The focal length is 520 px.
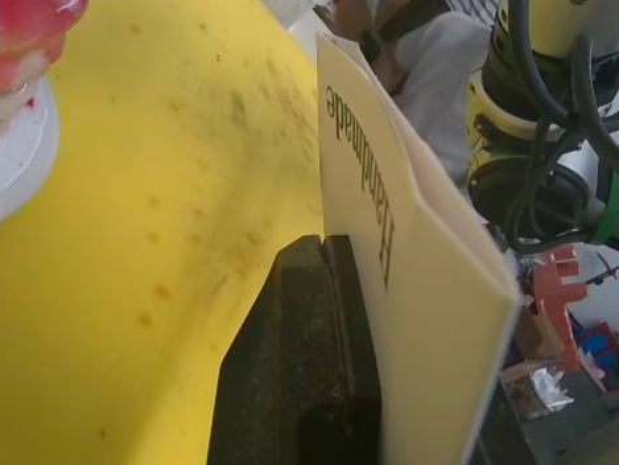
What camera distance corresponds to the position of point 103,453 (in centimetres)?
14.4

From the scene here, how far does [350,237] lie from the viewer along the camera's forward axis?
0.256ft

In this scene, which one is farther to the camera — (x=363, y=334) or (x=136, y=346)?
(x=136, y=346)

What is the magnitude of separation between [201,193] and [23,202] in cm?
10.2

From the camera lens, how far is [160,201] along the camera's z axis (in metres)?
0.22

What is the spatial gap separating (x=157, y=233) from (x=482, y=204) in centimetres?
18.2

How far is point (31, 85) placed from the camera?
0.473 ft

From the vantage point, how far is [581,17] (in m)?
0.20

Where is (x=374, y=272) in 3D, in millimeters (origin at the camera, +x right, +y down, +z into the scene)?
(8, 5, 66)

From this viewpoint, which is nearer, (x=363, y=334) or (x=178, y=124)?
(x=363, y=334)

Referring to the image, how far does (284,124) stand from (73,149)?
0.18 m

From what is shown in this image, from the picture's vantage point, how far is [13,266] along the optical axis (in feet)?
0.51

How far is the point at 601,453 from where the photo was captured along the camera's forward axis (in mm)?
254

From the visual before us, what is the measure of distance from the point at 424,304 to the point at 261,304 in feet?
0.07

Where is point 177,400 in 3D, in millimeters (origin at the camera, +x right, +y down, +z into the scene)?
(-44, 56, 174)

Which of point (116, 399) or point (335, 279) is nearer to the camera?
point (335, 279)

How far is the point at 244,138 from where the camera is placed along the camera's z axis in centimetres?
30.2

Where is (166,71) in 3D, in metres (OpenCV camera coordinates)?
(-0.076, -0.085, 0.276)

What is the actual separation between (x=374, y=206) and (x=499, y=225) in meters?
0.25

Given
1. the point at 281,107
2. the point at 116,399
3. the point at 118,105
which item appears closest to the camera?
the point at 116,399

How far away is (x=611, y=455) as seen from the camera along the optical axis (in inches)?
9.78

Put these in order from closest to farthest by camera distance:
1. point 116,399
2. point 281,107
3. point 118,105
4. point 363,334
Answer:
point 363,334 → point 116,399 → point 118,105 → point 281,107

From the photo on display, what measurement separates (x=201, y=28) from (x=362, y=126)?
11.57 inches
